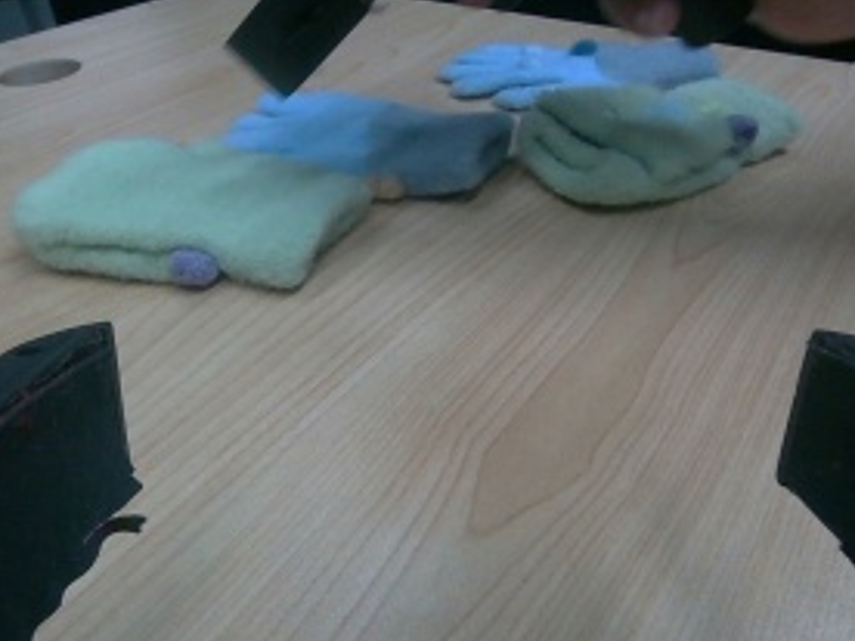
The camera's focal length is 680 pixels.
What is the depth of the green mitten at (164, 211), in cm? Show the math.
True span ≈ 11.5 cm
Edge pixels: (17, 203), (354, 223)
Span in pixels = √((354 − 17)² + (223 − 203)²) = 338 px
Distance from the camera = focal length × true span / span in pixels = 680 × 11.5 / 338 = 23.1 cm
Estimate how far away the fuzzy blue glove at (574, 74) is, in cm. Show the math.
True span ≈ 13.5 cm
Edge pixels: (441, 79), (717, 70)
Span in pixels = √((717 − 441)² + (79 − 70)²) = 276 px
Distance from the camera = focal length × true span / span in pixels = 680 × 13.5 / 276 = 33.3 cm
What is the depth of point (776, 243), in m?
0.23
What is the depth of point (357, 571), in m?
0.14
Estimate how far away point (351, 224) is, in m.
0.25
